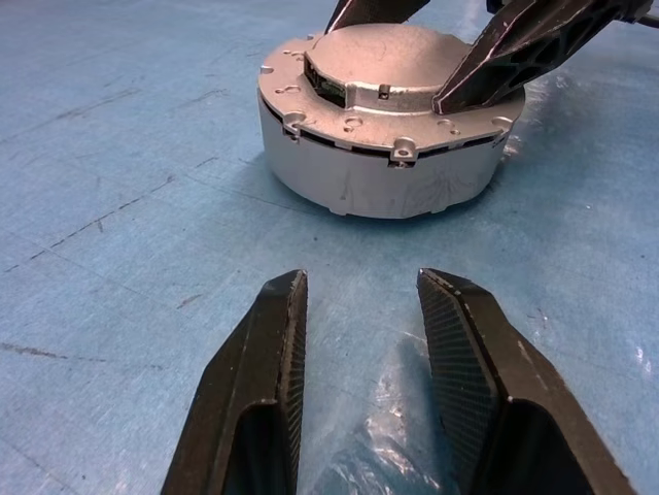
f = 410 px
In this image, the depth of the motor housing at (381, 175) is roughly 119 millimeters.
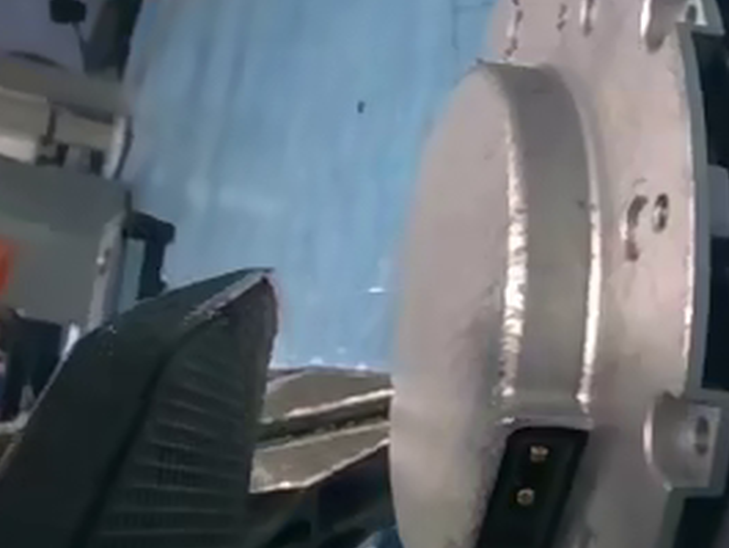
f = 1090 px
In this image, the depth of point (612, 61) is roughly 102 millimeters.
